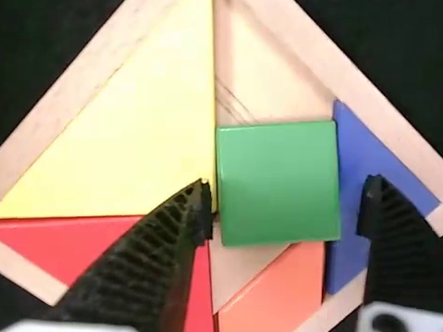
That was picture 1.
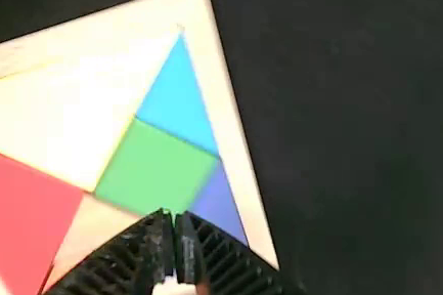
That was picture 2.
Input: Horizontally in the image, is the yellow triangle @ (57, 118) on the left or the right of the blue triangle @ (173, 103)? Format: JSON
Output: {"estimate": "left"}
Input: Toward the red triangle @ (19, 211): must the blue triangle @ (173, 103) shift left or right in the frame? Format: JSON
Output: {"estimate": "left"}
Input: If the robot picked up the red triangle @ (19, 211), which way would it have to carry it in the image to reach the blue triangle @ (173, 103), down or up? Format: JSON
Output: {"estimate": "up"}
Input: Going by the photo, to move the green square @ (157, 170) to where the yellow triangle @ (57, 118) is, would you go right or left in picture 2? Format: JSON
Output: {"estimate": "left"}
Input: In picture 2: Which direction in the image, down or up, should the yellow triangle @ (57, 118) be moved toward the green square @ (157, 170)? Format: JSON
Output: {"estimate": "down"}
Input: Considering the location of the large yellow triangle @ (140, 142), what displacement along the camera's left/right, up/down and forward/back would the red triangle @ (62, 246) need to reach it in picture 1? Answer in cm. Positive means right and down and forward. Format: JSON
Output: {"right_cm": 2.6, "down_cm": -3.2, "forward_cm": -0.8}
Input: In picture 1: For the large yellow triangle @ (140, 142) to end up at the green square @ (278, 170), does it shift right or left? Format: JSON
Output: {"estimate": "right"}
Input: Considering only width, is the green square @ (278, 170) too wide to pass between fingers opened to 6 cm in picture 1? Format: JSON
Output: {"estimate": false}
